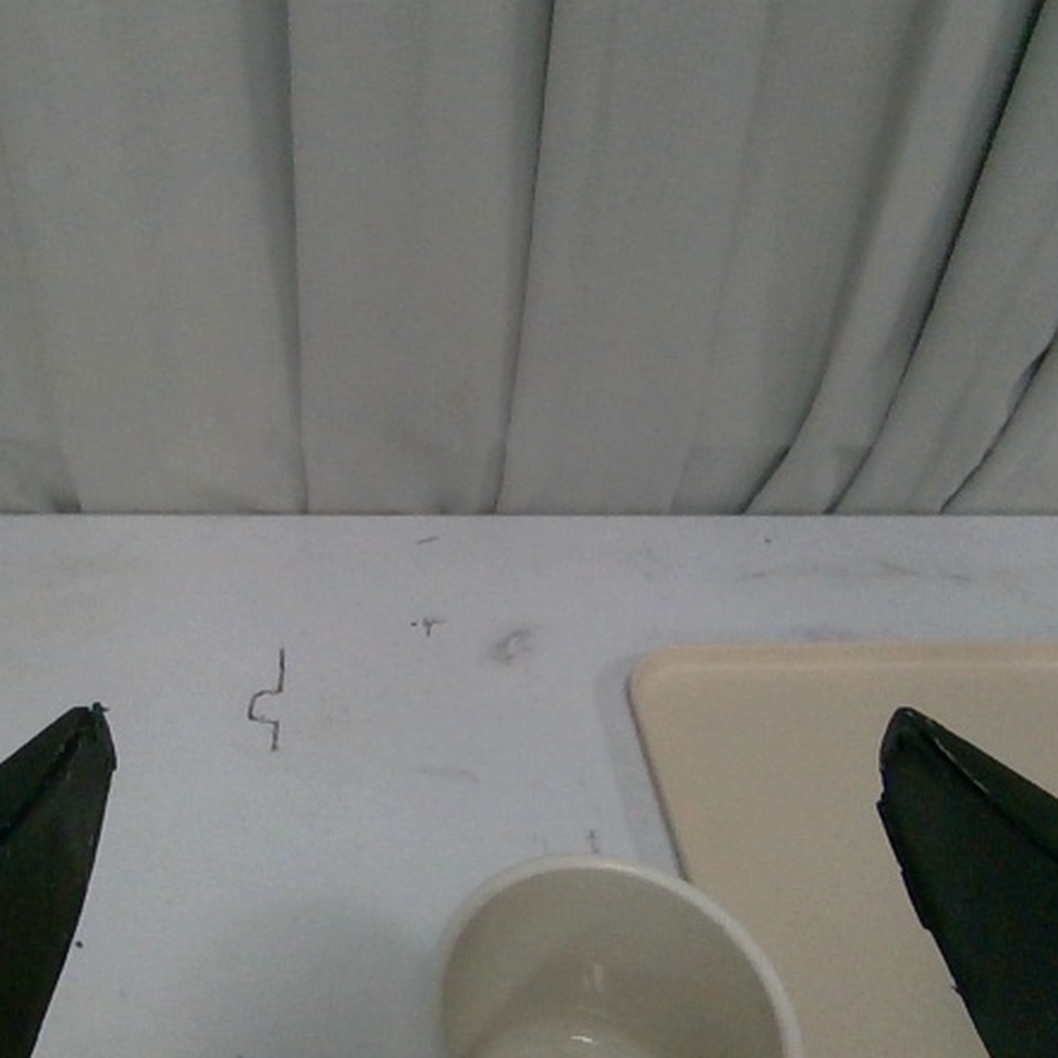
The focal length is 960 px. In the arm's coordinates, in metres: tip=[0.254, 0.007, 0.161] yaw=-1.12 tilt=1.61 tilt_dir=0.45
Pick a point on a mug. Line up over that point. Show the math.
Mug: at (612, 963)
Spot straight below the gripper: below the picture
Offset right in the picture: about 0.068 m
Offset up in the picture: about 0.119 m
Picture right, in the arm's axes = (cos(yaw), sin(yaw)) = (cos(-1.12), sin(-1.12)) = (0.436, -0.900)
Picture up, in the arm's axes = (-sin(yaw), cos(yaw)) = (0.900, 0.436)
Move = offset right * picture right + offset up * picture up = 0.068 * (0.436, -0.900) + 0.119 * (0.900, 0.436) = (0.137, -0.009) m
Goal = tip + move = (0.254, 0.007) + (0.137, -0.009) = (0.391, -0.002) m
Distance to move = sqrt(0.137^2 + (-0.009)^2) = 0.137 m
Lined up already (within 0.02 m)? 0.137 >= 0.02, so no
